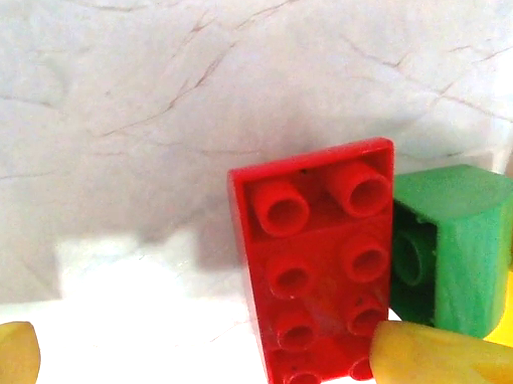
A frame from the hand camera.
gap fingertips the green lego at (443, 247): 2.2 inches
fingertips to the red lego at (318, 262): 1.3 inches
